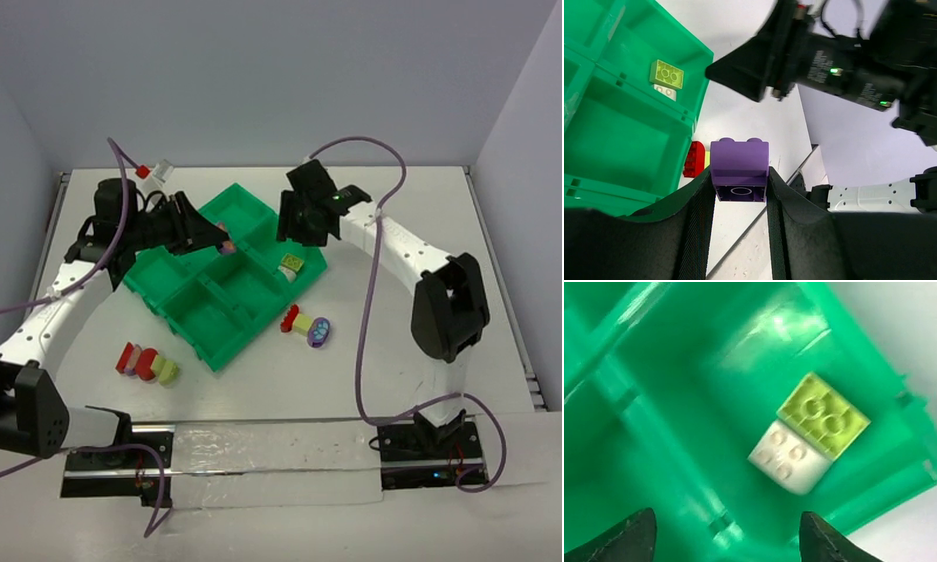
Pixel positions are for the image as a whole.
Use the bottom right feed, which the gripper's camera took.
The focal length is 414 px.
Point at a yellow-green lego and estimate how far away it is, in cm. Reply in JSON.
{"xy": [821, 413], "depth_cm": 25.2}
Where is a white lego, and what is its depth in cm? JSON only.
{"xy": [790, 457], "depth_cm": 26.7}
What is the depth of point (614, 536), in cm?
11.5
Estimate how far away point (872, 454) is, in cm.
27.0
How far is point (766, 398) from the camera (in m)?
0.28
